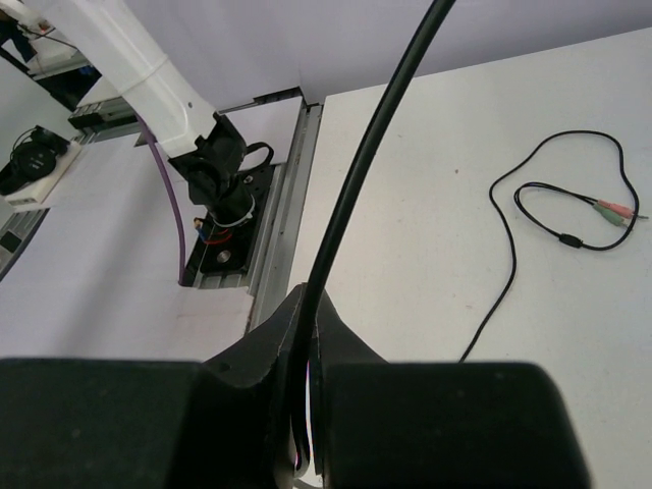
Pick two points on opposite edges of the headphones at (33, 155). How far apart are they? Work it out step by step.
Actual size ≈ 15.2 cm
Endpoints: (8, 193), (51, 131)
Size in pixels = √((51 − 8)² + (193 − 131)²) = 75 px
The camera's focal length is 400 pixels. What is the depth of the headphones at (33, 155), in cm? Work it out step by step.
Distance = focal length × actual size ÷ size in pixels = 400 × 15.2 ÷ 75 = 81.1 cm
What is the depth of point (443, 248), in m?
0.45
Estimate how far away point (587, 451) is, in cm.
29.7
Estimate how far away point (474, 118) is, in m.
0.57
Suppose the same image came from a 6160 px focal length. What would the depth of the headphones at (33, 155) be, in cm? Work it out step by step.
Distance = focal length × actual size ÷ size in pixels = 6160 × 15.2 ÷ 75 = 1248.4 cm
